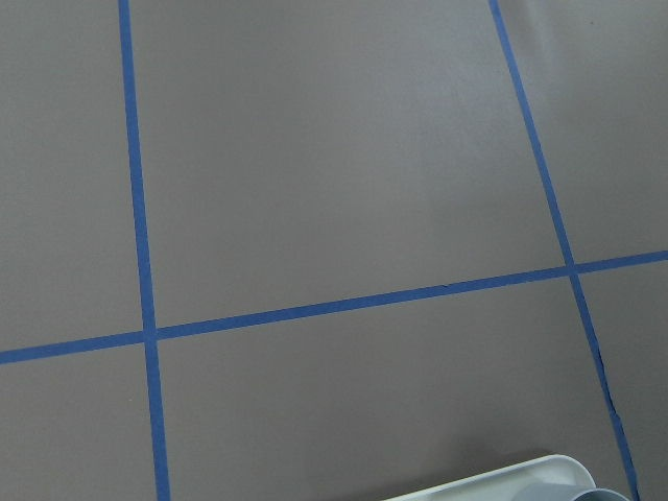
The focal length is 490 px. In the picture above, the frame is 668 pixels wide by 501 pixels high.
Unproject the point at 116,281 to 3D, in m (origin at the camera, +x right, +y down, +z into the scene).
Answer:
(-0.187, 0.024, 0.416)

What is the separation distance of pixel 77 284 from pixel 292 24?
331 millimetres

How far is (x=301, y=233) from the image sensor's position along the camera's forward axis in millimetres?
451

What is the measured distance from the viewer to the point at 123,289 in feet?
1.36

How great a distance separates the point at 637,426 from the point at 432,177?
0.991 feet

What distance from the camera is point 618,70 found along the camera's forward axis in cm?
55.5

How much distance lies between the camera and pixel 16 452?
0.37 m

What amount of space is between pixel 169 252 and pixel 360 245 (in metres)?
0.17

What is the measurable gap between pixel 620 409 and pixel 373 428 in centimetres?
23.7

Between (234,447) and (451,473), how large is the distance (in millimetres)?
186

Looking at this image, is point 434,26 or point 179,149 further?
point 434,26

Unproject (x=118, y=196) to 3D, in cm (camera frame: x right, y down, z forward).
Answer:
(-19.3, -5.1, 43.4)

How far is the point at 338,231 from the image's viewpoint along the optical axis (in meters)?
0.46

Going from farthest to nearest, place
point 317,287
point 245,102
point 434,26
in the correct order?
point 434,26 → point 245,102 → point 317,287

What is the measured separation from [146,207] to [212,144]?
0.278ft

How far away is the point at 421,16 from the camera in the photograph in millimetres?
534

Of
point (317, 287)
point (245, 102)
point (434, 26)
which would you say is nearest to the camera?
point (317, 287)

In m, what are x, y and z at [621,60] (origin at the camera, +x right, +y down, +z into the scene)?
(0.332, -0.224, 0.560)

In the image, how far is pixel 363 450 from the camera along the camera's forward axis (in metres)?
0.41

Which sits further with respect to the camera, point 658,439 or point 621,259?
point 621,259

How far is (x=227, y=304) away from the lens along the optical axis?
0.42 m

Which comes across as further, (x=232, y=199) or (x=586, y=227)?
(x=586, y=227)

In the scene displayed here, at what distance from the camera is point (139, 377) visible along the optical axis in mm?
399
